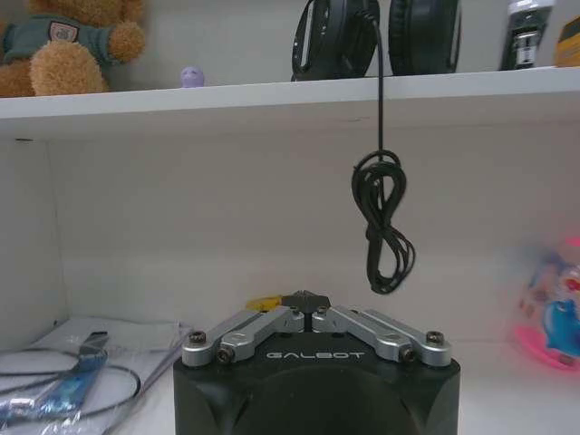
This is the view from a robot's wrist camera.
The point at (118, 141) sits 56.6 cm from the camera.
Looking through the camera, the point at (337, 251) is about 55.5 cm away.
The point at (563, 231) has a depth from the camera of 50.8 cm.
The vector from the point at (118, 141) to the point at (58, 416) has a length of 38.7 cm.
